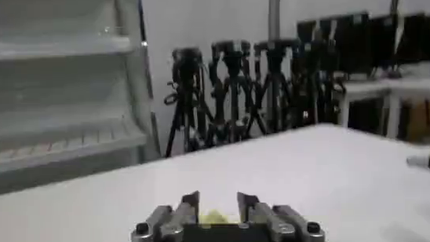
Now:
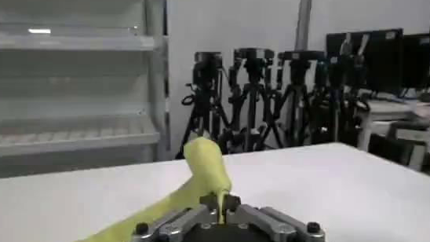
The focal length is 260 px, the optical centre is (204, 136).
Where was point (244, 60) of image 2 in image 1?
[222, 53]
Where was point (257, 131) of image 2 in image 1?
[242, 123]
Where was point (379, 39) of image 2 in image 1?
[346, 23]
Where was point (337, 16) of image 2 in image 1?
[305, 3]
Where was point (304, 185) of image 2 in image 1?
[299, 168]
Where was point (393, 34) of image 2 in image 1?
[360, 18]
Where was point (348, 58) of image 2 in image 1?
[321, 44]
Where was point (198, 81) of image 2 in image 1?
[178, 79]
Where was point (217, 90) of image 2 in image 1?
[200, 86]
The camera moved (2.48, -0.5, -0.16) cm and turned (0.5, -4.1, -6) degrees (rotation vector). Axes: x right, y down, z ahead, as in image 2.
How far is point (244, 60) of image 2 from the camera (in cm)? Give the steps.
Same point in image 1: (222, 53)
Lens distortion: small
Without the rotation = (222, 53) rotated by (-0.5, 4.1, 6) degrees = (249, 58)
Disparity in x = 249 - 244 = 5 px, too small to triangulate
Estimated depth: about 131.0 cm
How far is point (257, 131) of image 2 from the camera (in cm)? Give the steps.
Same point in image 1: (242, 123)
Lens distortion: small
Without the rotation = (242, 123) rotated by (-0.5, 4.1, 6) degrees = (262, 130)
Disparity in x = 262 - 257 = 5 px, too small to triangulate
Estimated depth: about 143.6 cm
